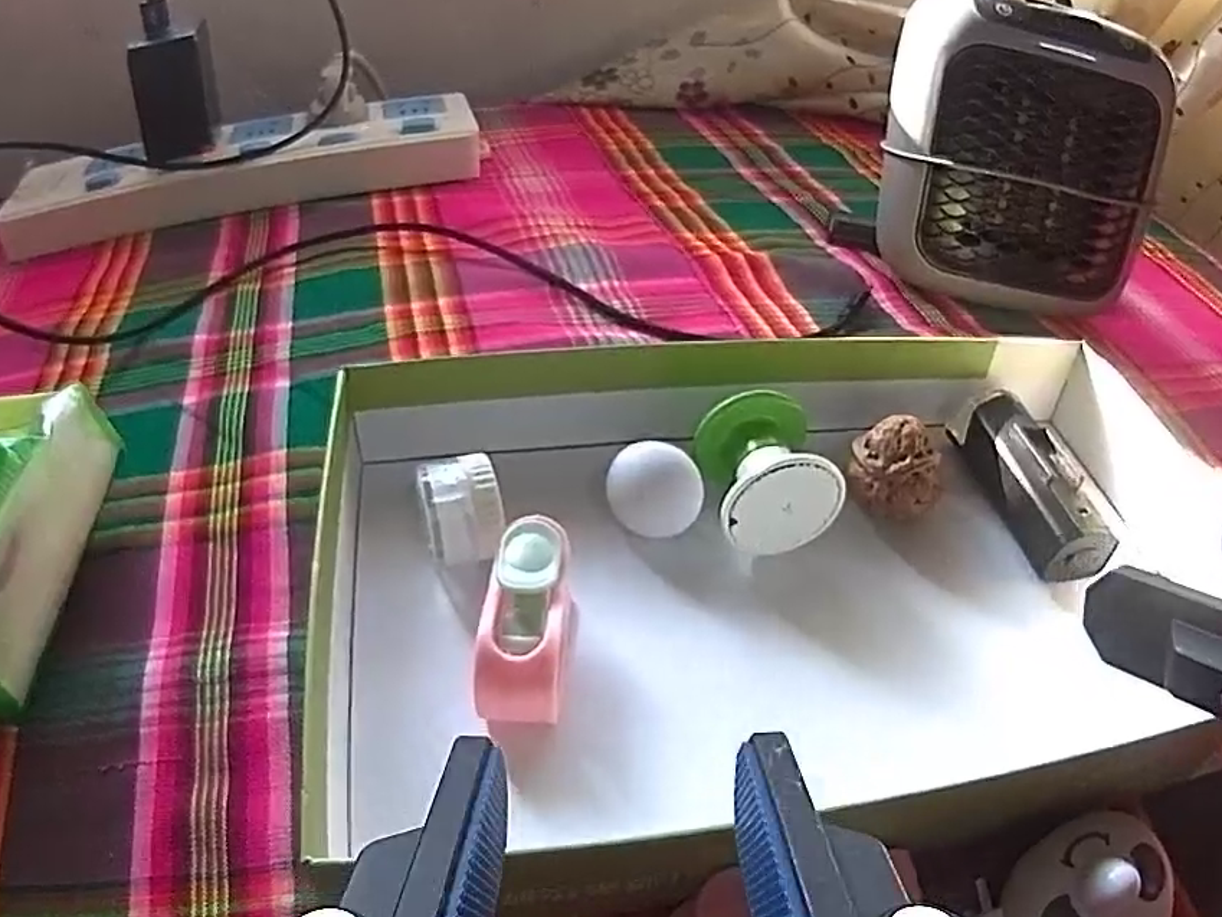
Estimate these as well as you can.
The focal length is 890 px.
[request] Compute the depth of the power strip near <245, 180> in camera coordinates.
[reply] around 14.9 inches
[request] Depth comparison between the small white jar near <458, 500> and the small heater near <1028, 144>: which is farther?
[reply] the small heater
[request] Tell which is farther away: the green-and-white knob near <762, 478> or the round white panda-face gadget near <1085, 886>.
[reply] the green-and-white knob
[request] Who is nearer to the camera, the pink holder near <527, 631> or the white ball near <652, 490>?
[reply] the pink holder
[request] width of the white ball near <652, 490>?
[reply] around 1.0 inches
